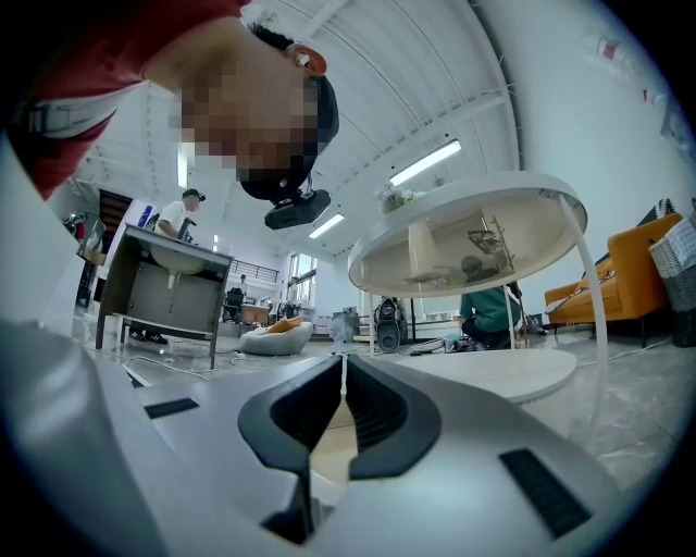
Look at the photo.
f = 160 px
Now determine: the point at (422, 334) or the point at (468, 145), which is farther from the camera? the point at (422, 334)
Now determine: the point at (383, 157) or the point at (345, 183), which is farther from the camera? the point at (345, 183)
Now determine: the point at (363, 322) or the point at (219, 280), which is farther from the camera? the point at (363, 322)
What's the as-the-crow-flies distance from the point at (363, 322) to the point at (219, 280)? 3.43 metres
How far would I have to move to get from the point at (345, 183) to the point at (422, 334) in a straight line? 3.24 metres
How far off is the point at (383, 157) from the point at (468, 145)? 1.38 metres
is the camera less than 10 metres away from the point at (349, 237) yes
